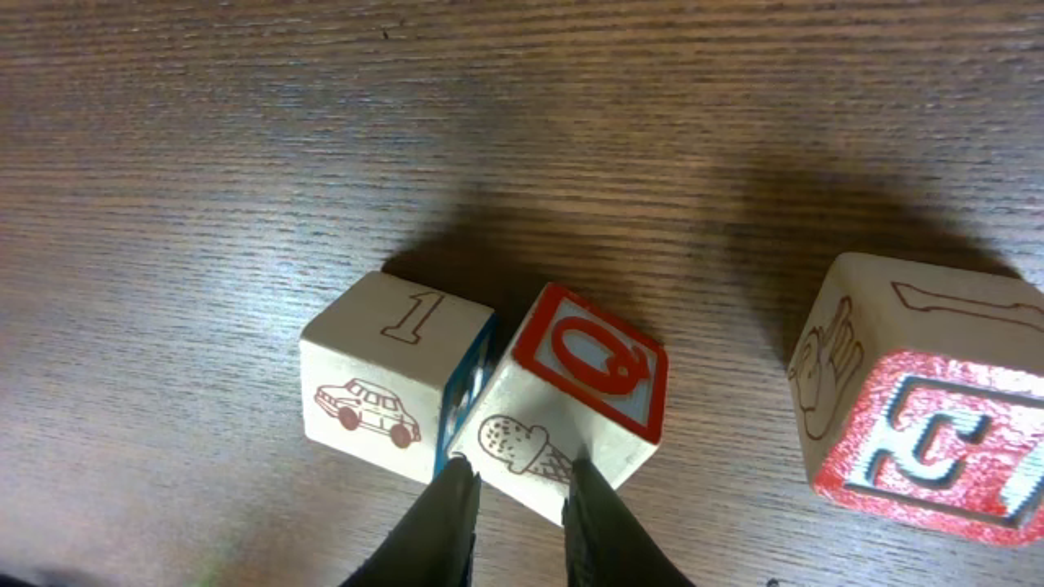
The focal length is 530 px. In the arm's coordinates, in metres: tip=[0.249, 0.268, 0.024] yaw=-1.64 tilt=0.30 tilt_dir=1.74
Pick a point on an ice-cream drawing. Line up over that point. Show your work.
Ice-cream drawing: pixel (516, 442)
Where the gripper would land: (521, 473)
Error right in the picture ≈ -0.001 m
Error up in the picture ≈ 0.007 m
Picture right, in the arm's axes = (cos(yaw), sin(yaw)) = (cos(-1.64), sin(-1.64)) = (-0.069, -0.998)
Picture up, in the arm's axes = (-sin(yaw), cos(yaw)) = (0.998, -0.069)
Move = error right · picture right + error up · picture up = -0.001 · (-0.069, -0.998) + 0.007 · (0.998, -0.069) = (0.007, 0.001) m
New position = tip + move = (0.249, 0.268) + (0.007, 0.001) = (0.256, 0.269) m
Length of the move = √(0.007² + 0.001²) = 0.007 m
Lined up before moving (within 0.02 m)? 0.007 < 0.02, so yes
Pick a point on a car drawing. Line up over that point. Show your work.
Car drawing: pixel (364, 405)
Where the gripper would land: (521, 473)
Error right in the picture ≈ -0.033 m
Error up in the picture ≈ 0.008 m
Picture right, in the arm's axes = (cos(yaw), sin(yaw)) = (cos(-1.64), sin(-1.64)) = (-0.069, -0.998)
Picture up, in the arm's axes = (-sin(yaw), cos(yaw)) = (0.998, -0.069)
Move = error right · picture right + error up · picture up = -0.033 · (-0.069, -0.998) + 0.008 · (0.998, -0.069) = (0.010, 0.032) m
New position = tip + move = (0.249, 0.268) + (0.010, 0.032) = (0.259, 0.300) m
Length of the move = √(0.010² + 0.032²) = 0.034 m
Lined up before moving (within 0.02 m)? 0.034 ≥ 0.02, so no
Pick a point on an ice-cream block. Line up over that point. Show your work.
Ice-cream block: pixel (571, 400)
Where the gripper would land: (521, 473)
Error right in the picture ≈ 0.008 m
Error up in the picture ≈ 0.019 m
Picture right, in the arm's axes = (cos(yaw), sin(yaw)) = (cos(-1.64), sin(-1.64)) = (-0.069, -0.998)
Picture up, in the arm's axes = (-sin(yaw), cos(yaw)) = (0.998, -0.069)
Move = error right · picture right + error up · picture up = 0.008 · (-0.069, -0.998) + 0.019 · (0.998, -0.069) = (0.018, -0.009) m
New position = tip + move = (0.249, 0.268) + (0.018, -0.009) = (0.267, 0.259) m
Length of the move = √(0.018² + (-0.009)²) = 0.02012 m
Lined up before moving (within 0.02 m)? 0.02012 ≥ 0.02, so no
